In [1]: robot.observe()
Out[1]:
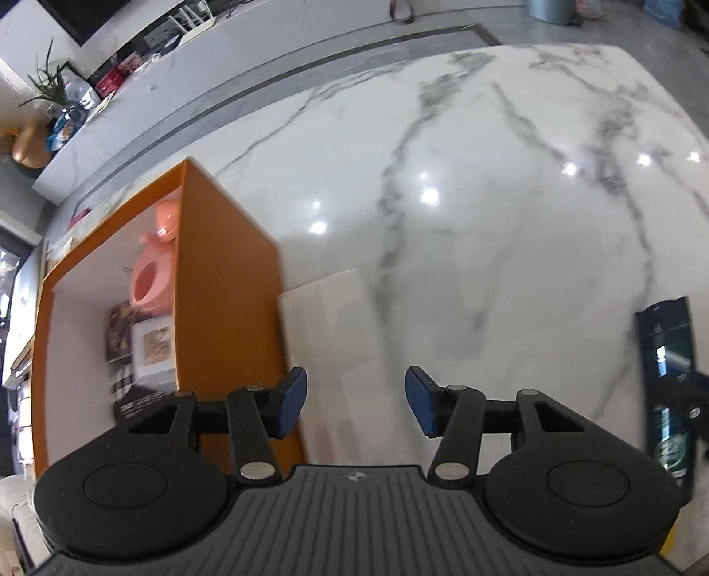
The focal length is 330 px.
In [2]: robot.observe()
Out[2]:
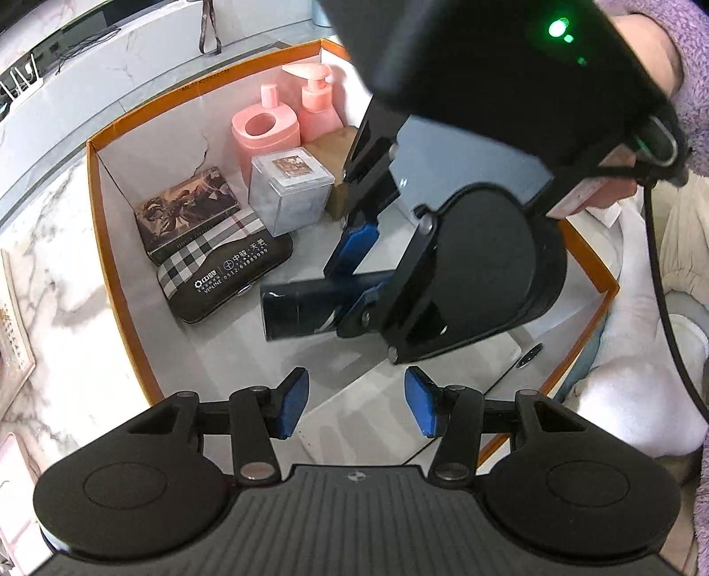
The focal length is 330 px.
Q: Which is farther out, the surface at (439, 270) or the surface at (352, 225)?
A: the surface at (352, 225)
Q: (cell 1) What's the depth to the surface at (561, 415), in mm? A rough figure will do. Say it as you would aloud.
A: seventy-six millimetres
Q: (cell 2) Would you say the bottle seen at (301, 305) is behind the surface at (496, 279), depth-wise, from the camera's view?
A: yes
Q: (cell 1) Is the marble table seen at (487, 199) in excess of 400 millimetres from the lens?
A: no
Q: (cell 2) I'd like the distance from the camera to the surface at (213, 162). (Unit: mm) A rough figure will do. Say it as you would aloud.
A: two hundred forty-four millimetres
